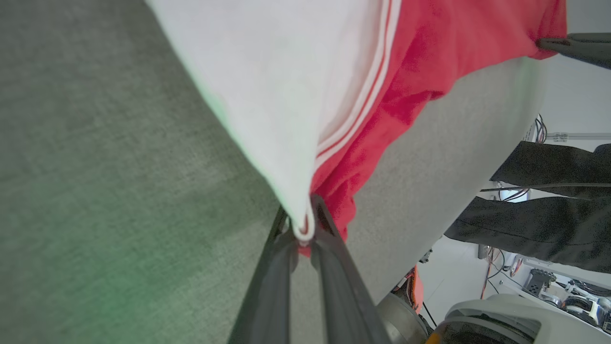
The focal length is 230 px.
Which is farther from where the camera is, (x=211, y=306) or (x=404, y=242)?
(x=404, y=242)

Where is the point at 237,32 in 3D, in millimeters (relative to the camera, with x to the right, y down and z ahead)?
(-24, -49, 88)

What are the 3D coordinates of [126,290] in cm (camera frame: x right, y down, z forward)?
(-7.4, 5.4, 9.7)

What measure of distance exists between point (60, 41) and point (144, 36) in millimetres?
26

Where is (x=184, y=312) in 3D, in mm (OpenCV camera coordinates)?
(-56, 71, 111)

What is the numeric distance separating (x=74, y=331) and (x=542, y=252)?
3.294 ft

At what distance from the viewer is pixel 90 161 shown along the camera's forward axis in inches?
3.34

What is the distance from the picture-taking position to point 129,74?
0.283 ft

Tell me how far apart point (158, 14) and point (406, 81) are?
133 millimetres

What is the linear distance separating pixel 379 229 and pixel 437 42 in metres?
0.14

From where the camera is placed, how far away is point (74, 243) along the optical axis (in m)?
0.09

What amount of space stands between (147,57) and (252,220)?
82 millimetres

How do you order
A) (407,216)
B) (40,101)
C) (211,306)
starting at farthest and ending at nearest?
(407,216) → (211,306) → (40,101)

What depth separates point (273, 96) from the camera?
0.327 ft

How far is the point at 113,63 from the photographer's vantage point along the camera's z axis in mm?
84

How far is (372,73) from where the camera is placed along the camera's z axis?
126mm

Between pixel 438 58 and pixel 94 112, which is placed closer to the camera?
pixel 94 112

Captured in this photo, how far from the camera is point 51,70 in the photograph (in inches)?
3.00

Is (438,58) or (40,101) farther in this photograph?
(438,58)

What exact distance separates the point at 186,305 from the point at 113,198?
6.0cm

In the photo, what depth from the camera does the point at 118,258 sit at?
0.09 metres

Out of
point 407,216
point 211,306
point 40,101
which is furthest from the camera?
point 407,216

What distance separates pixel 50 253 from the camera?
83 mm
